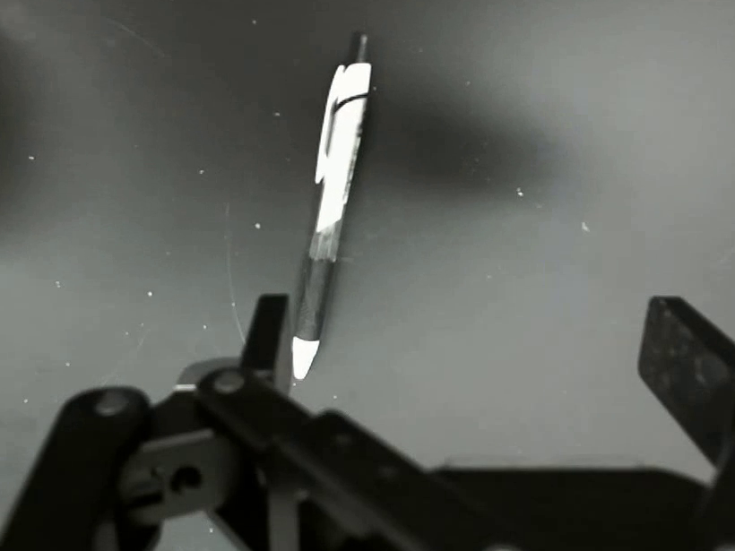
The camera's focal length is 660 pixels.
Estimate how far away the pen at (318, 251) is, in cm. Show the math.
Physical size ≈ 14.2 cm
Edges: (296, 378), (358, 35)
Size in pixels = sqrt((358 - 296)^2 + (378 - 35)^2) = 349 px
Depth = focal length * physical size / size in pixels = 660 * 14.2 / 349 = 26.9 cm
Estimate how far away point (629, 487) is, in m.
0.092
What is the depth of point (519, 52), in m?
0.243
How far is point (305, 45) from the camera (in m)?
0.247
